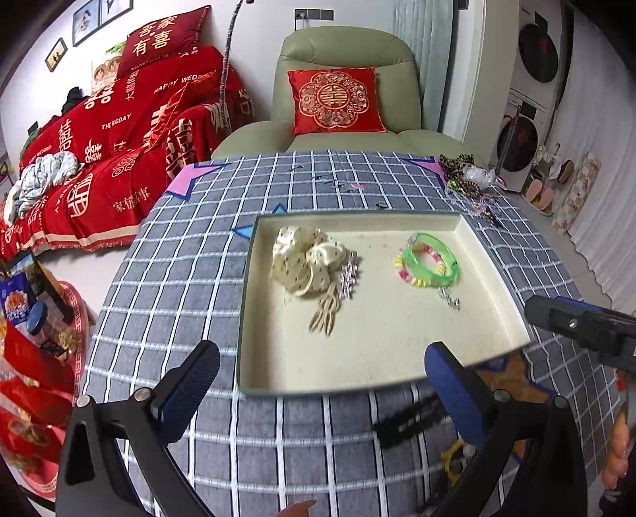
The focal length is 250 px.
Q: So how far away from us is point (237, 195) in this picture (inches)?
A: 15.3 in or so.
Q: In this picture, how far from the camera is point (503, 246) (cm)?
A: Looks like 31.8 cm.
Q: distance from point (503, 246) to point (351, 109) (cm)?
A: Looks like 89.7 cm.
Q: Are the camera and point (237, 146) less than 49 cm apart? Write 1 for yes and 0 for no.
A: 0
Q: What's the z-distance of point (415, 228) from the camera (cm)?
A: Close to 32.7 cm.
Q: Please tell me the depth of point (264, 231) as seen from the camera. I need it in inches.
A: It's roughly 11.9 in from the lens.
